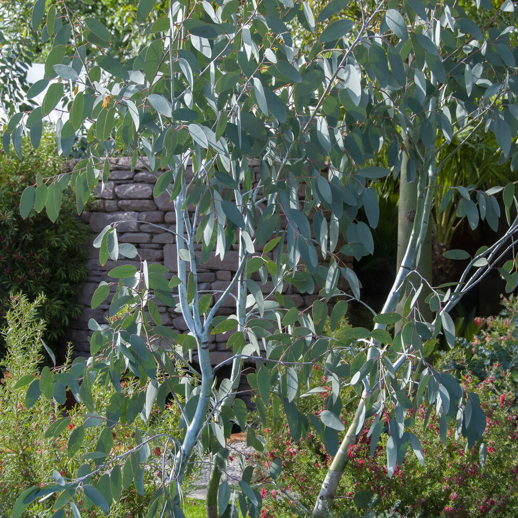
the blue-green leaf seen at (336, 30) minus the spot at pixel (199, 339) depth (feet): -1.1
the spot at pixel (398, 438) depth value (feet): 7.7
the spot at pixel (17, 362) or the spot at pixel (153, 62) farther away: spot at pixel (17, 362)
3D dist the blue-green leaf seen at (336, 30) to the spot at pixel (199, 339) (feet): 3.4
